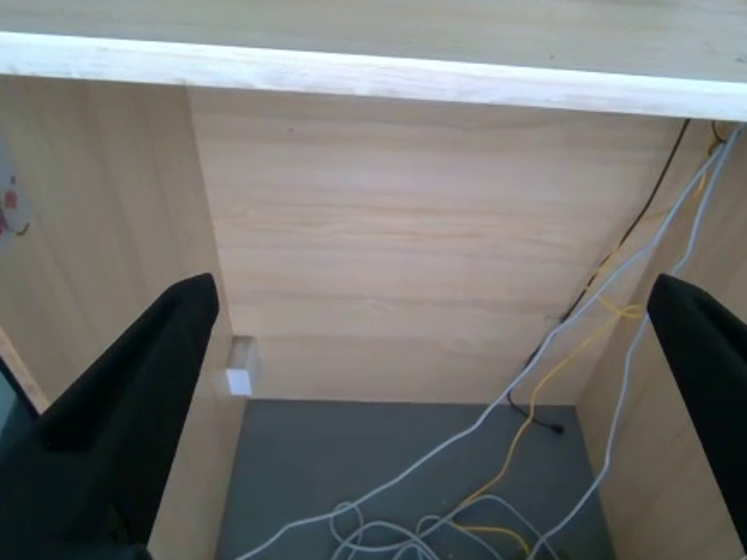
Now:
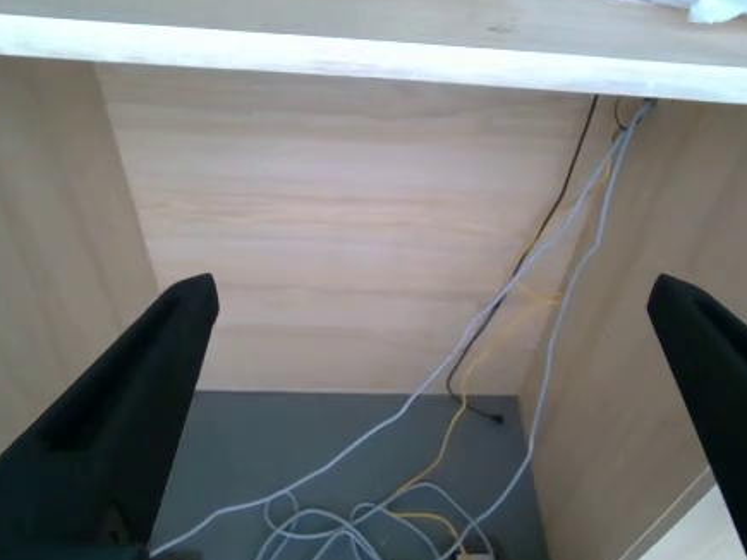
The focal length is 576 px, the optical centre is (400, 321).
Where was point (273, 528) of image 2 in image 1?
[340, 540]
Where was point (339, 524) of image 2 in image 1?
[406, 537]
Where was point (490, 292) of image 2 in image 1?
[562, 304]
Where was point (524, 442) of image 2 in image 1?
[589, 453]
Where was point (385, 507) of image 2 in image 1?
[451, 520]
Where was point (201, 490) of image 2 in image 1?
[265, 502]
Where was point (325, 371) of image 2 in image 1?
[386, 381]
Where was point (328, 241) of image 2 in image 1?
[403, 252]
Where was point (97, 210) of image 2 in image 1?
[185, 224]
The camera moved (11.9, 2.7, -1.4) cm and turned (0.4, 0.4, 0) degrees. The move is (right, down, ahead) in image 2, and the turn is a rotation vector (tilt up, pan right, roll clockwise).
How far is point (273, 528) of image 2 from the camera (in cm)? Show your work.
In image 1: (340, 540)
Lens distortion: small
Corrected for the turn = (340, 540) rotated by (-0.4, -0.4, 0) degrees = (336, 545)
Parallax in x = 336 - 273 = 63 px
Pixels from centre = 336 - 400 = -64 px
Depth = (focal length × move right - pixels from centre × move ahead) / parallax = (576 × 11.9 - (-64) × (-1.4)) / 63 = (6854.4 - 89.6) / 63 = 6764.8 / 63 = 107.4 cm
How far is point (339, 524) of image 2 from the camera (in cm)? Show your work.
In image 1: (406, 537)
Lens distortion: small
Corrected for the turn = (406, 537) rotated by (-0.4, -0.4, 0) degrees = (402, 542)
Parallax in x = 402 - 339 = 63 px
Pixels from centre = 402 - 400 = 2 px
Depth = (focal length × move right - pixels from centre × move ahead) / parallax = (576 × 11.9 - 2 × (-1.4)) / 63 = (6854.4 - (-2.8)) / 63 = 6857.2 / 63 = 108.8 cm
